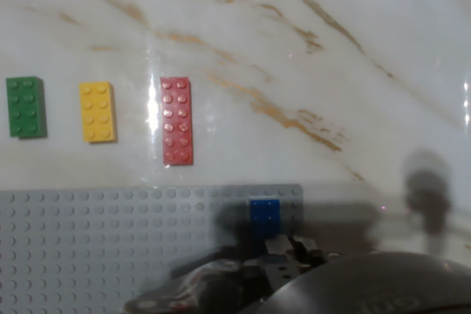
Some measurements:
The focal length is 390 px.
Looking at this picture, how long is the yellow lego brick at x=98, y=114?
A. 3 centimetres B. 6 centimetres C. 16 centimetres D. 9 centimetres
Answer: A
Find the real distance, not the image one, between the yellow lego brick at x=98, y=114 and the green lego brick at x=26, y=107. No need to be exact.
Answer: 4 centimetres
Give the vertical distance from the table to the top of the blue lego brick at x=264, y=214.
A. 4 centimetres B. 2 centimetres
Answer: B
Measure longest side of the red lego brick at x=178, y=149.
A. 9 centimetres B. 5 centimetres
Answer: B
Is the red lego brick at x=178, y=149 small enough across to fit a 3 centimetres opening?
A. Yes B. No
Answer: A
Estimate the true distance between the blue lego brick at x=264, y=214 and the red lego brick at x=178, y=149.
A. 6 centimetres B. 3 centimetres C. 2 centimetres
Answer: A
